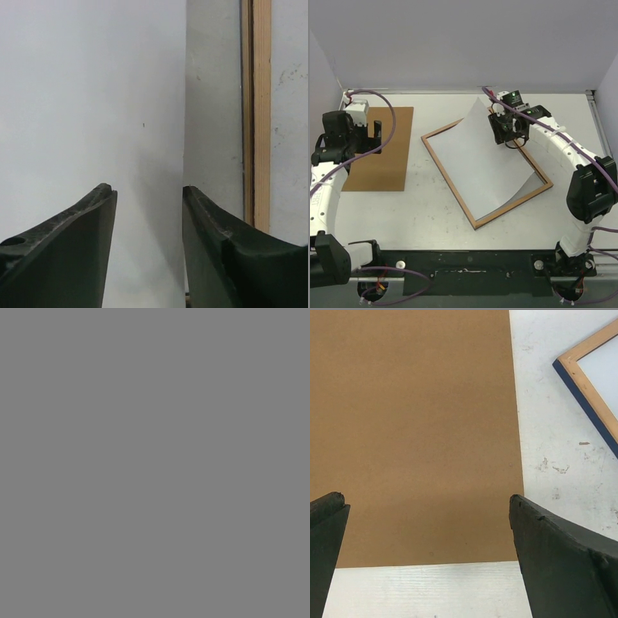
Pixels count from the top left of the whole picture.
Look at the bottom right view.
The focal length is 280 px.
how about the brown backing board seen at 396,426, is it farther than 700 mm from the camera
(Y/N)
N
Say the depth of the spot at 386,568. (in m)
around 0.331 m
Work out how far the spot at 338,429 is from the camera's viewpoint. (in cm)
around 33.8 cm
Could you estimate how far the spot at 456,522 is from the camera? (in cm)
around 33.6 cm
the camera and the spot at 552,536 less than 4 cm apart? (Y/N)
N
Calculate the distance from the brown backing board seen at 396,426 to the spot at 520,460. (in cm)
around 15.7 cm
